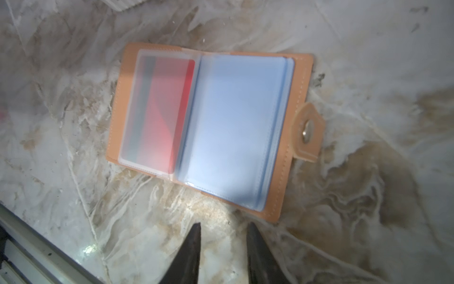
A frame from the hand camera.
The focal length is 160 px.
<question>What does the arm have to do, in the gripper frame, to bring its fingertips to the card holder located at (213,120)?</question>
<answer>0.9 cm to the left, 4.8 cm up, 4.9 cm forward</answer>
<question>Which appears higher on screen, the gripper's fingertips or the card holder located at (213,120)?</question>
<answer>the card holder located at (213,120)</answer>
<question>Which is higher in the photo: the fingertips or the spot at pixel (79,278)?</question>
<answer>the fingertips</answer>
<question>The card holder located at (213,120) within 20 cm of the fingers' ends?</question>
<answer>yes</answer>
